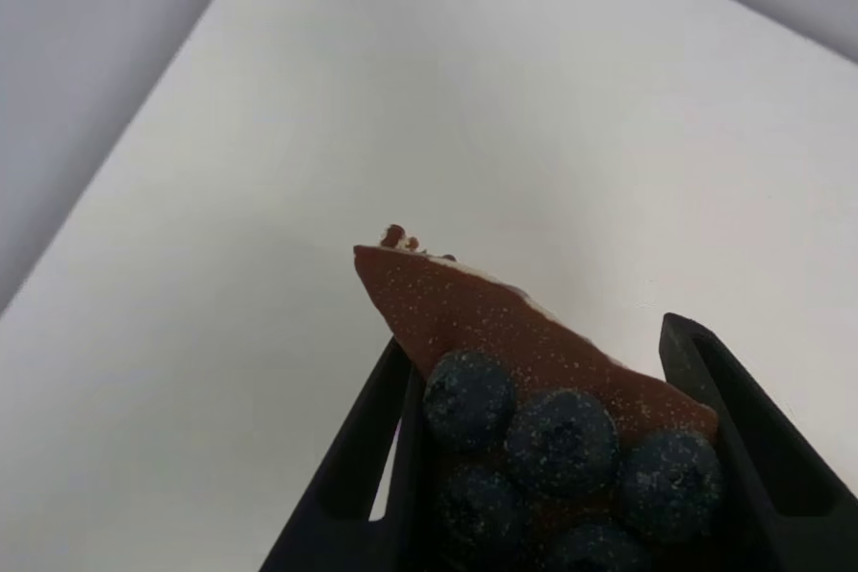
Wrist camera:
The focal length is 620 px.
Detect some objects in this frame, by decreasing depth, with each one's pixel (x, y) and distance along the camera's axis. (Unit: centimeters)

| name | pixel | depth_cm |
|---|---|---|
| blueberry | [469, 397] | 10.1 |
| blueberry | [563, 443] | 9.5 |
| blueberry | [669, 490] | 9.3 |

